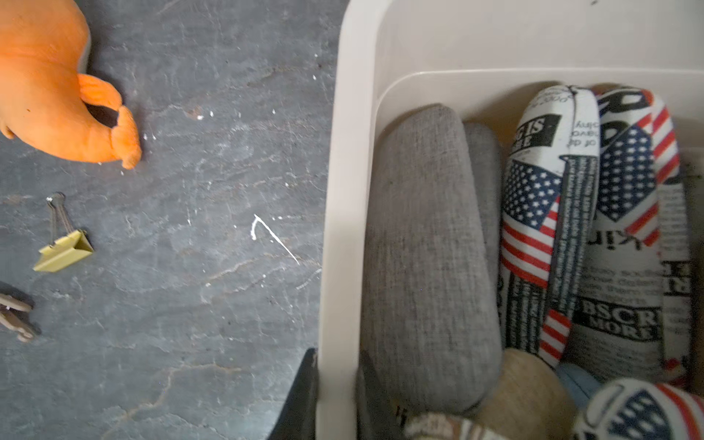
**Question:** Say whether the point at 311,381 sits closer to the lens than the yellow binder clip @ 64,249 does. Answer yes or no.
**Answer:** Yes.

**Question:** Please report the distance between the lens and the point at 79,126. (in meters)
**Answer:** 0.253 m.

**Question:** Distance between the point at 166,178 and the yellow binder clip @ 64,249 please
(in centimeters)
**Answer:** Roughly 12.9 cm in a straight line.

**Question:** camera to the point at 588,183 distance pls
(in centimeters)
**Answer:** Close to 12.1 cm.

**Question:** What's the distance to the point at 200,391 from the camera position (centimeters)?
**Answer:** About 25.9 cm from the camera.

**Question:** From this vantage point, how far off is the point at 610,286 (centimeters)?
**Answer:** Estimated at 11.6 cm.

